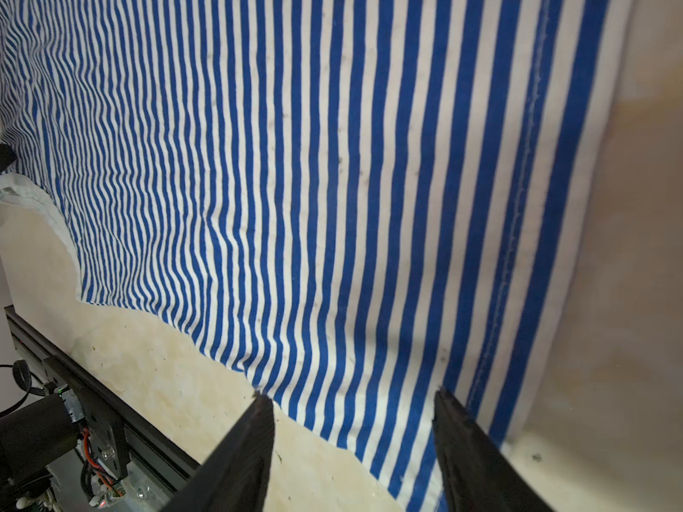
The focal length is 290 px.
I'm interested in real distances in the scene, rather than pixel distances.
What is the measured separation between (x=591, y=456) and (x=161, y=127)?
22.9 centimetres

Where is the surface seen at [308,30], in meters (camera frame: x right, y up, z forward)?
(-0.012, 0.078, 0.103)

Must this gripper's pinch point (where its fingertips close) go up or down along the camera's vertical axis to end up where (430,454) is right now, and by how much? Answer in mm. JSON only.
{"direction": "down", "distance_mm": 26}

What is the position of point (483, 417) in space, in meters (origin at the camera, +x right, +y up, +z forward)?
(0.049, -0.052, 0.099)

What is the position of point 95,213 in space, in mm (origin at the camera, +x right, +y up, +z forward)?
(-195, 32, 236)

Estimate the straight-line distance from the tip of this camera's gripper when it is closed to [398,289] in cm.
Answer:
4.1

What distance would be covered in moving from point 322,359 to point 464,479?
74mm

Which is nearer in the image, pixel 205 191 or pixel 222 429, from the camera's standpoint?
pixel 205 191

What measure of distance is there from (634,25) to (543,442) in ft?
0.36

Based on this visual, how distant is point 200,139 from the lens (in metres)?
0.15

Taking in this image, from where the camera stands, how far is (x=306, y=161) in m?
0.12

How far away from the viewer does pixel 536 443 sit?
3.65 inches

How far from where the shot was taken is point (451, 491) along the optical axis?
83 mm

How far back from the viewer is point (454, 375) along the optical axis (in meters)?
0.10

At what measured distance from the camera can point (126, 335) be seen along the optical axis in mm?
261

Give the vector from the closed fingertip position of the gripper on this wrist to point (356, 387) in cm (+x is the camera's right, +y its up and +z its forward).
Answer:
(0.4, -0.7, 3.1)

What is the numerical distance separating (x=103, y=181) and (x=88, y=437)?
0.28 metres

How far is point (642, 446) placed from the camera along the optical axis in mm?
78

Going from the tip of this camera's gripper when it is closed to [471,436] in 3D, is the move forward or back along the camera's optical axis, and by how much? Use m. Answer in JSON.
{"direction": "back", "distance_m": 0.024}

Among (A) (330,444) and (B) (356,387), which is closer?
(B) (356,387)

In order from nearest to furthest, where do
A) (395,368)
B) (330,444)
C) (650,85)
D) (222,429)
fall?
(650,85)
(395,368)
(330,444)
(222,429)

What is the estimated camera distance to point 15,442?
0.30 meters

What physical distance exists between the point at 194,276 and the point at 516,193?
17.2 cm

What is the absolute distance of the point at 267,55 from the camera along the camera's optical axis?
0.378 feet

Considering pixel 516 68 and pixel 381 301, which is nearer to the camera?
pixel 516 68

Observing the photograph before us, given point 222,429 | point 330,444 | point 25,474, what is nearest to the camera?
point 330,444
